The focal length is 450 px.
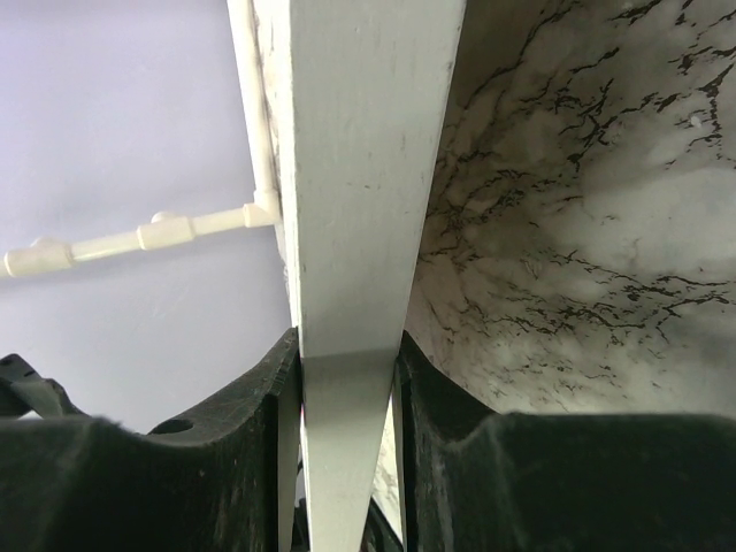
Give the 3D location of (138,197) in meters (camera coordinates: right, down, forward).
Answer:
(-0.363, -0.128, 0.697)

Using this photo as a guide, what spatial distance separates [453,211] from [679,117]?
110 millimetres

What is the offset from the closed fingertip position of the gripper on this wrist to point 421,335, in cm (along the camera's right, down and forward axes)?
(3.6, 1.4, 12.5)

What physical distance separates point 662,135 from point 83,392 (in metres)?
0.823

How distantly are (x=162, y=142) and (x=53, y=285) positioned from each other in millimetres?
273

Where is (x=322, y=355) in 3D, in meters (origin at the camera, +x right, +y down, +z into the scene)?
(-0.013, 0.020, 0.116)

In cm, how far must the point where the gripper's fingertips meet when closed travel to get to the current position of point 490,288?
7.5

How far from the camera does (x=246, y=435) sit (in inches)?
2.73

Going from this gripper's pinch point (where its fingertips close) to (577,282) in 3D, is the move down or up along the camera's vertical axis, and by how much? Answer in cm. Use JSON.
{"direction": "up", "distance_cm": 1.9}

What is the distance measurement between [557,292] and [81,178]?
73.2 cm

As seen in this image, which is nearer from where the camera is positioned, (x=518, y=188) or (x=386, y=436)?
(x=518, y=188)

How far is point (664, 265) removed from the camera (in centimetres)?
11.7

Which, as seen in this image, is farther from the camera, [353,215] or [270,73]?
[270,73]

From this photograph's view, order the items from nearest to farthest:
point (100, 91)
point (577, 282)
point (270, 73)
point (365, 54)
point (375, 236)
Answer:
point (365, 54) < point (375, 236) < point (577, 282) < point (270, 73) < point (100, 91)

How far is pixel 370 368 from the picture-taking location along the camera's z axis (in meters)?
0.125

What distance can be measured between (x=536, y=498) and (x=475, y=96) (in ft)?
0.569

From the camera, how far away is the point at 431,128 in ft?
0.271

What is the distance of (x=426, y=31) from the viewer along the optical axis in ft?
0.234

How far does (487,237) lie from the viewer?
0.190m

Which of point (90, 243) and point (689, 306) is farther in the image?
point (90, 243)

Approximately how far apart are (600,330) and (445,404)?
8.3 centimetres

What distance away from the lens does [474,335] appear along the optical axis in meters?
0.215

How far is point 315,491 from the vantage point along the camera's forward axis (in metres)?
0.170

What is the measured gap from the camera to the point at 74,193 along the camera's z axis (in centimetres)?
66.7

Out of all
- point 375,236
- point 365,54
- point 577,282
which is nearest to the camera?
point 365,54

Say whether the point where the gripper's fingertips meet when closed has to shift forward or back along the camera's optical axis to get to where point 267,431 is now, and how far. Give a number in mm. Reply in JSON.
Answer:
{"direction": "back", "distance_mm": 69}

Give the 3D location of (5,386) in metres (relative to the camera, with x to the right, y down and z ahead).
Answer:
(-0.299, 0.088, 0.364)
